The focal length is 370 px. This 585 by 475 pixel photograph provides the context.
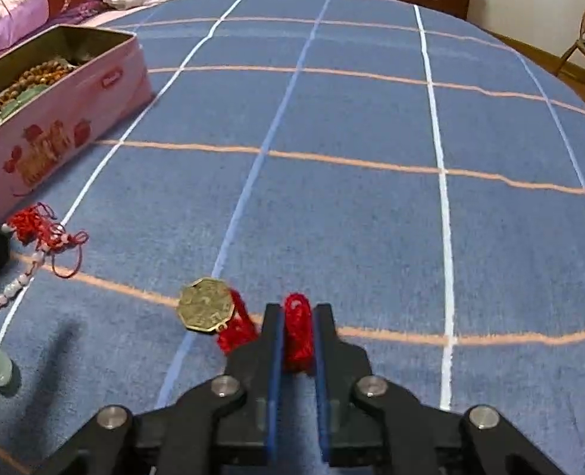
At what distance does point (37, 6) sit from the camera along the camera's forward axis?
64.1cm

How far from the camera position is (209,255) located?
14.9 centimetres

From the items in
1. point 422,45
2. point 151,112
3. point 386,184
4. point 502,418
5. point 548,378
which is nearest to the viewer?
point 502,418

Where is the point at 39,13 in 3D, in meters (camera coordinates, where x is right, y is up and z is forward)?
(-0.683, 0.592, 0.663)

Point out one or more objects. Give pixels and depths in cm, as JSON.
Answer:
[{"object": "blue plaid cloth", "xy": [484, 103], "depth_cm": 20.5}, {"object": "brass coin pendant", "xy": [205, 303], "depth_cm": 13.3}]

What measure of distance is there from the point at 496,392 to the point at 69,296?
174mm

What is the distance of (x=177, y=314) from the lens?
13.3 cm

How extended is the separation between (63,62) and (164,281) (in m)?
0.279

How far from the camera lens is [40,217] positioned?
6.36 inches

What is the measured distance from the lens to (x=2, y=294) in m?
0.136

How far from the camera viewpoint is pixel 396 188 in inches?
6.54

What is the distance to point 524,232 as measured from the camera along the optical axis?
144mm

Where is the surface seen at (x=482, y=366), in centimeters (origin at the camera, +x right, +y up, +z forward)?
(6.8, -4.7, 11.2)

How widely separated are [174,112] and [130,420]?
0.194m

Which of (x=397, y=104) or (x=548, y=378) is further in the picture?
(x=397, y=104)

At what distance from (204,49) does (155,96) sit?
6.9cm

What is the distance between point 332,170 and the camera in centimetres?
17.6

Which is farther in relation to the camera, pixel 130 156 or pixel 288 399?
pixel 130 156
